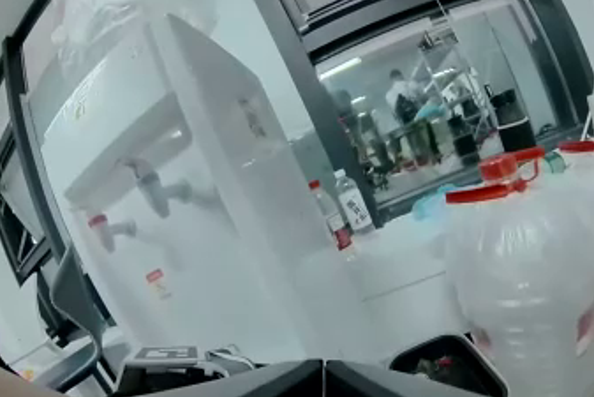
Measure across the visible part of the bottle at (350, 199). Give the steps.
Physical size ≈ 19.7 cm
Edge pixels: (338, 169), (365, 233)
Size in pixels = √((365 − 338)² + (233 − 169)²) = 69 px
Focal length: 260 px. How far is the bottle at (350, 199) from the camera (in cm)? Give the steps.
Depth = focal length × physical size / size in pixels = 260 × 19.7 / 69 = 74.2 cm
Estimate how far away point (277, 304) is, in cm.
27.5
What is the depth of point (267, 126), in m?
0.401
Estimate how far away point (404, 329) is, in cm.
62.6
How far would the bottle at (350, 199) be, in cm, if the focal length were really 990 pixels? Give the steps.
Depth = focal length × physical size / size in pixels = 990 × 19.7 / 69 = 282.7 cm
